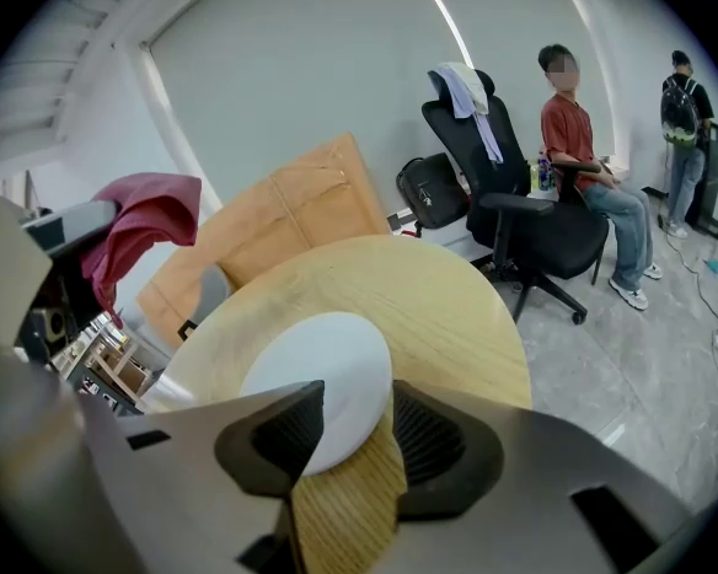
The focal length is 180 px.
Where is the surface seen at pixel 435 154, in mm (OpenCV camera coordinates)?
(471, -816, 950)

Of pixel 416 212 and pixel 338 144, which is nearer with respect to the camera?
pixel 338 144

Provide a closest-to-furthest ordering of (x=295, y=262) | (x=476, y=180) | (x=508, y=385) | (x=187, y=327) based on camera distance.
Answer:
(x=508, y=385) → (x=295, y=262) → (x=476, y=180) → (x=187, y=327)

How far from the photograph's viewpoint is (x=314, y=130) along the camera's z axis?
82.8cm

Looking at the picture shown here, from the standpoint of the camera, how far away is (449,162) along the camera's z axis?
0.90m

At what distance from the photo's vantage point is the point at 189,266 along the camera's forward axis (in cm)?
90.0

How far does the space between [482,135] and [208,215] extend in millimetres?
1445

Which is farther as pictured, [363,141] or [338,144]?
[363,141]

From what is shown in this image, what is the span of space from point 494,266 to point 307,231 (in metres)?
1.14

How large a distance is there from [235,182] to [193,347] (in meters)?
1.03

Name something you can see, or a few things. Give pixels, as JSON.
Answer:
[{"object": "plate", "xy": [319, 369]}]

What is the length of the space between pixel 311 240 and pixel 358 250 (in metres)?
0.63

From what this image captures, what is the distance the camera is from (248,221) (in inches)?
32.33

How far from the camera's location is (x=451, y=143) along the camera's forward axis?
0.60 m

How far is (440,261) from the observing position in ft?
0.76

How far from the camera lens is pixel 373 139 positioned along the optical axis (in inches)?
35.06

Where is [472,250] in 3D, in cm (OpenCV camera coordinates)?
(71.0, -23.2, 104.2)

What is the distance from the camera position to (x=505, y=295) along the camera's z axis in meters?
0.85
